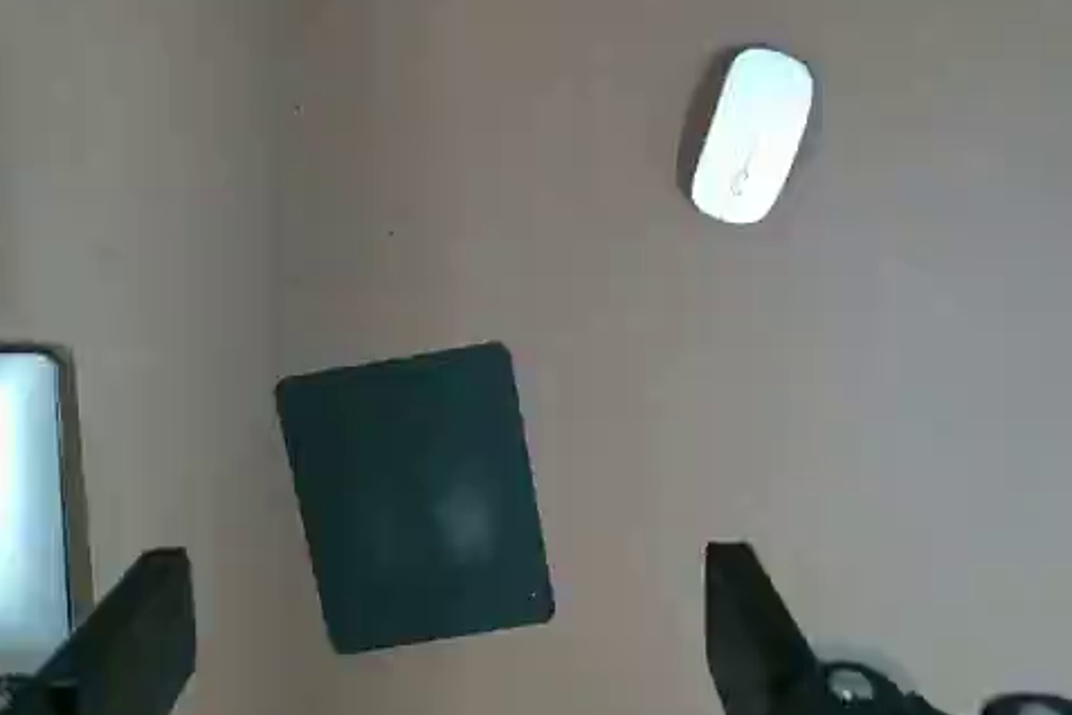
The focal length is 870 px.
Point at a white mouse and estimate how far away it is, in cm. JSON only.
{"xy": [762, 106], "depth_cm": 55.5}
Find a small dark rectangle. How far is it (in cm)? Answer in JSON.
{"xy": [403, 448], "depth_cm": 60.3}
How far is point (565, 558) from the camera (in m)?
0.61
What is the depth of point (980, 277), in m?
0.59
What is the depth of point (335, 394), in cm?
59.8
